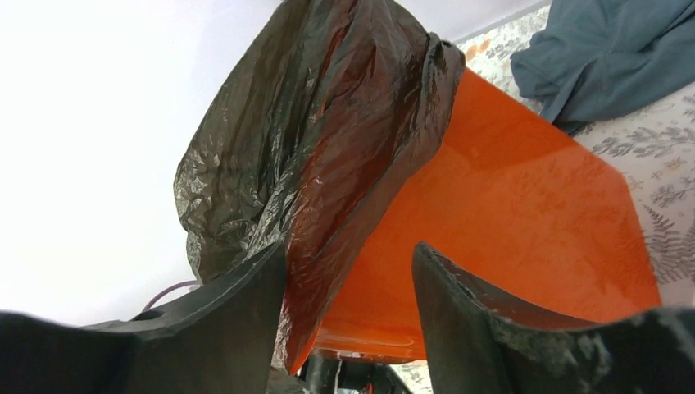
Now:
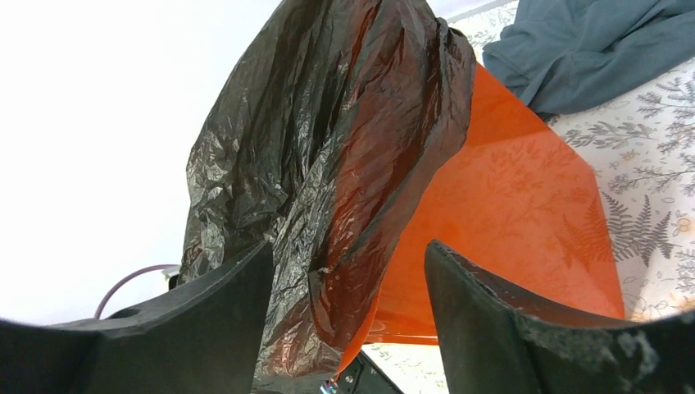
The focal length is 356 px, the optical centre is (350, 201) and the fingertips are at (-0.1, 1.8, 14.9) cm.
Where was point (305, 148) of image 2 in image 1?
[276, 160]
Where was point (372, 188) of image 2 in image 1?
[335, 195]
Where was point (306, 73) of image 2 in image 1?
[282, 91]
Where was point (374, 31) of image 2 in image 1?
[343, 49]
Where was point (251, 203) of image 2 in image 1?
[229, 213]
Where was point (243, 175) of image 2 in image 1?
[224, 187]
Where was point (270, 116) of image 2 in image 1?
[250, 133]
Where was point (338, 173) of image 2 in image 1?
[304, 182]
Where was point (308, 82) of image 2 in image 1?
[281, 99]
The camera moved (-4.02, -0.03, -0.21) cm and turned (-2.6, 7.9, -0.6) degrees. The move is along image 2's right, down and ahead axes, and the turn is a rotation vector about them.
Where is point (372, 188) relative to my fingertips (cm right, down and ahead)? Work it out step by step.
Match in image 1: (335, 195)
Lens distortion: small
Corrected for the turn = (335, 195) rotated by (2.6, -7.9, 0.6) degrees = (285, 178)
Shift in x = 285 - 372 = -87 px
Pixels from centre = 285 - 350 = -65 px
Depth = (focal length * move right - pixels from centre * move ahead) / shift = (356 * (-4.02) - (-65) * (-0.21)) / (-87) = (-1431.12 - 13.65) / (-87) = -1444.77 / (-87) = 16.6 cm
Right of the camera = (x - centre x) * depth / focal length = (372 - 350) * 16.6 / 356 = 1.0 cm
Down from the camera = (y - centre y) * depth / focal length = (188 - 201) * 16.6 / 356 = -0.6 cm
From the fingertips = (right, down, depth) - fingertips = (1.0, -0.6, 16.6) - (-0.1, 1.8, 14.9) = (1.1, -2.4, 1.7) cm
Between the fingers? no
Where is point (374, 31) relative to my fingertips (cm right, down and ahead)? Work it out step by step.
Match in image 1: (343, 49)
Lens distortion: small
Corrected for the turn = (343, 49) rotated by (2.6, -7.9, 0.6) degrees = (295, 27)
Shift in x = 295 - 374 = -79 px
Pixels from centre = 295 - 350 = -55 px
Depth = (focal length * move right - pixels from centre * move ahead) / shift = (356 * (-4.02) - (-55) * (-0.21)) / (-79) = (-1431.12 - 11.55) / (-79) = -1442.67 / (-79) = 18.3 cm
Right of the camera = (x - centre x) * depth / focal length = (374 - 350) * 18.3 / 356 = 1.2 cm
Down from the camera = (y - centre y) * depth / focal length = (31 - 201) * 18.3 / 356 = -8.7 cm
From the fingertips = (right, down, depth) - fingertips = (1.2, -8.7, 18.3) - (-0.1, 1.8, 14.9) = (1.3, -10.5, 3.4) cm
Between the fingers? no
